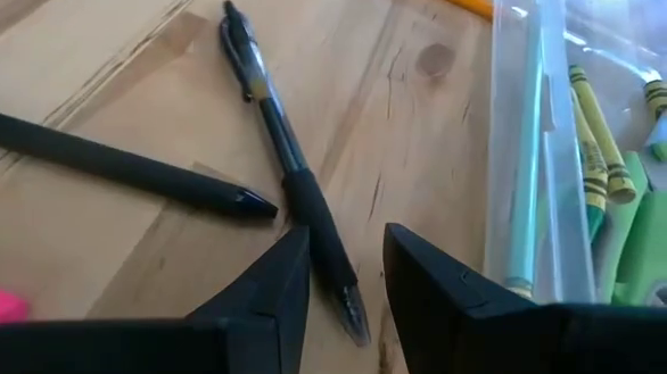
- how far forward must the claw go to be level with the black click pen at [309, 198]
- The black click pen at [309, 198]: 1.3 centimeters.
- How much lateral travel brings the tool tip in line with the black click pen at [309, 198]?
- I'd say 1.1 centimeters to the left.
